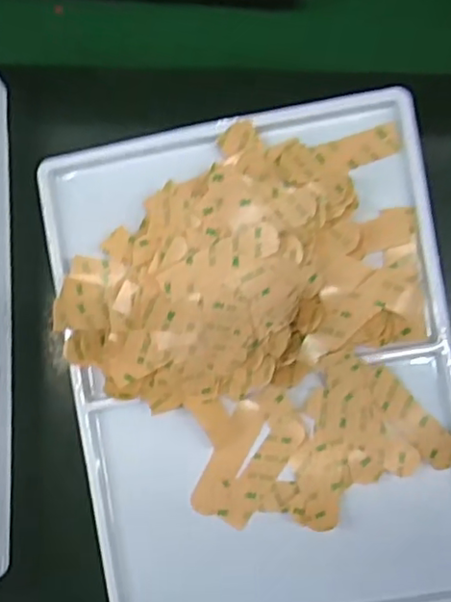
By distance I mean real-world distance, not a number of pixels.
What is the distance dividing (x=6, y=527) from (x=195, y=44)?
0.35 m

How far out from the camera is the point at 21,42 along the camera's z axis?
471mm

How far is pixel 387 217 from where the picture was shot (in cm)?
39.7

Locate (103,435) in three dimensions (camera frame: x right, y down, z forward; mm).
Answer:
(-79, 90, 412)

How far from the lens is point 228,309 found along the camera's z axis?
0.39 metres

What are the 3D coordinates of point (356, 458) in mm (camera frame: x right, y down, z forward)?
(84, 101, 386)

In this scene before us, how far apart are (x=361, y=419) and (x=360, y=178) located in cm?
15.2

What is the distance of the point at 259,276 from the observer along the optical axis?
0.39 m

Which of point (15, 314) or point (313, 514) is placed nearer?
point (313, 514)

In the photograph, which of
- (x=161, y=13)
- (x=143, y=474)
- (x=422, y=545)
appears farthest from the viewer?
(x=161, y=13)

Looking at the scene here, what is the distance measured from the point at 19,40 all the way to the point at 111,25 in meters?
0.07

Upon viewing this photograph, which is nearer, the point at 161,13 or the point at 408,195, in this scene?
the point at 408,195

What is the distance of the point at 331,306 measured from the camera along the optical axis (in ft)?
1.27

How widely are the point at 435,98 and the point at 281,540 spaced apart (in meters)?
0.30

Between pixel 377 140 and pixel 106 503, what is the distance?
291mm

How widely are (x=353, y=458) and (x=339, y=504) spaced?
1.17 inches

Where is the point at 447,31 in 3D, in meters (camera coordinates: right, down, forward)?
(0.143, -0.169, 0.414)

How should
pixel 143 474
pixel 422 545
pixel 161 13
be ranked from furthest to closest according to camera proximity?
1. pixel 161 13
2. pixel 143 474
3. pixel 422 545

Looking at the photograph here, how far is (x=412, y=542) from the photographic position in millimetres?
368

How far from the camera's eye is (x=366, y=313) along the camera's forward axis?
1.258 ft

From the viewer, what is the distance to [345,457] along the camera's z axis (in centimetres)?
38.8

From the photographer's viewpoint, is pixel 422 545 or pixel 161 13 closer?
pixel 422 545

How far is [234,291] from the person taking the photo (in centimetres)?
39.4
